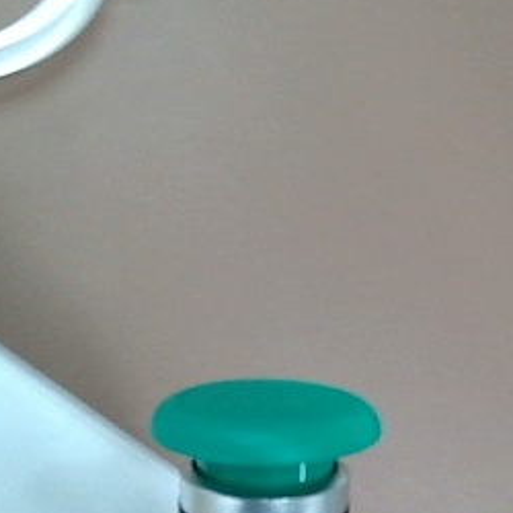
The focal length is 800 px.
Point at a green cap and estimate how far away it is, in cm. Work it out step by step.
Location: (259, 436)
Opposite edges: (154, 438), (376, 438)
Apparent size = 376 - 154 = 222 px
Real size: about 3.8 cm
Depth = focal length * real size / apparent size = 800 * 3.8 / 222 = 13.7 cm
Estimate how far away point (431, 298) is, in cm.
40.9
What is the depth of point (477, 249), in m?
0.416
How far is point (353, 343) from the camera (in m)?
0.400
